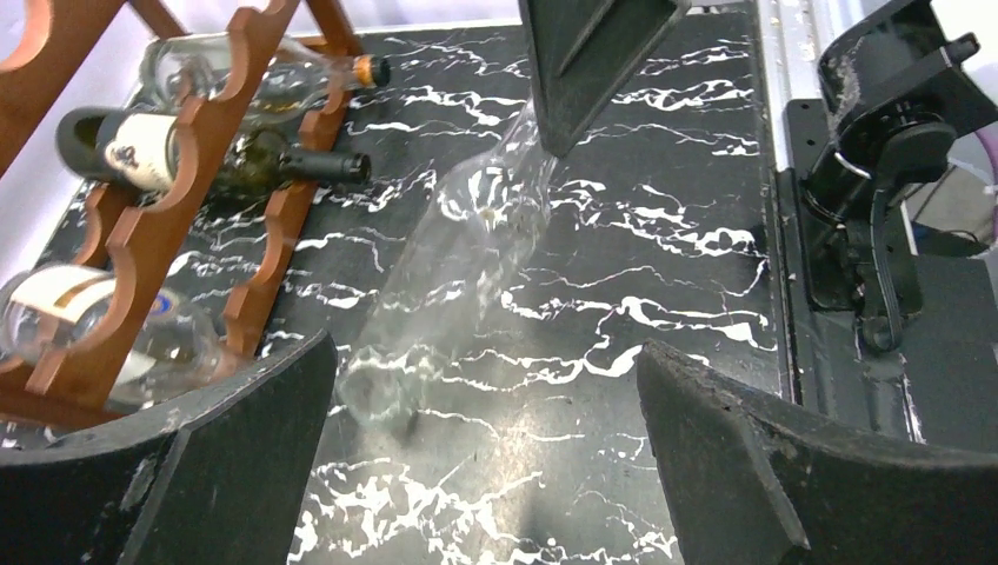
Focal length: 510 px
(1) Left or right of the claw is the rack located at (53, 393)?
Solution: Left.
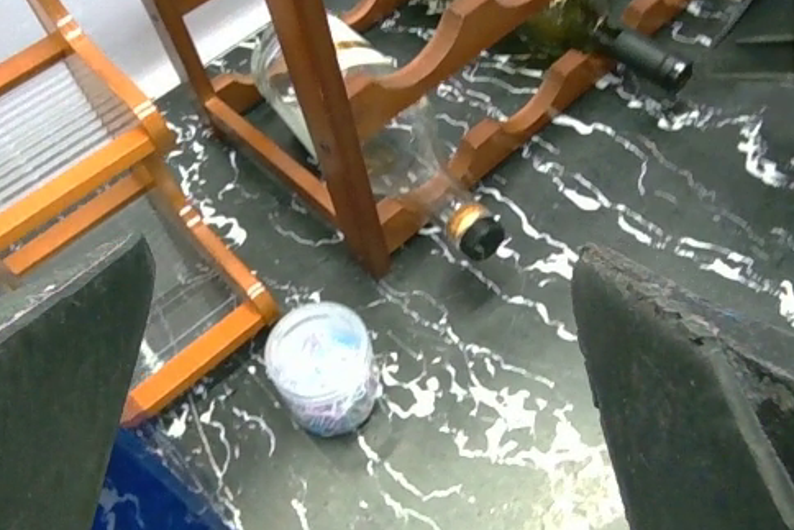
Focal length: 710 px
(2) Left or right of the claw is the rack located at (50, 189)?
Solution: Left.
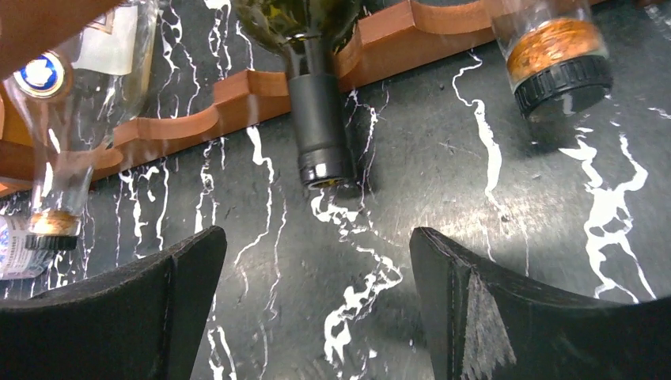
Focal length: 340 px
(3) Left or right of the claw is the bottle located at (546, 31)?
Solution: Right.
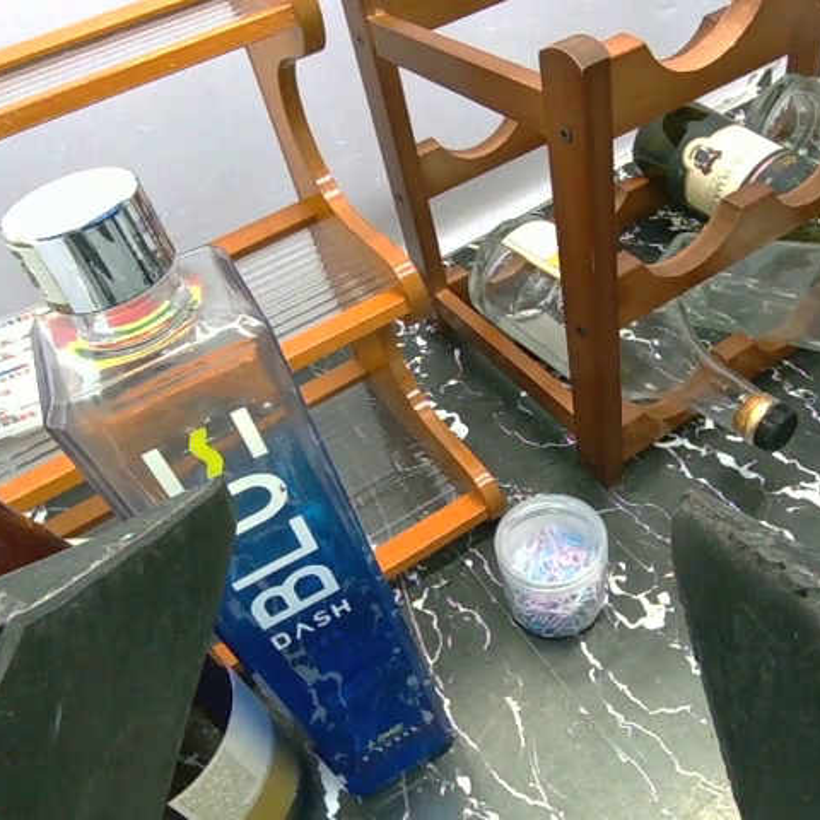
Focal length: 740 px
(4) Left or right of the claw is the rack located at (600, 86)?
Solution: Right.
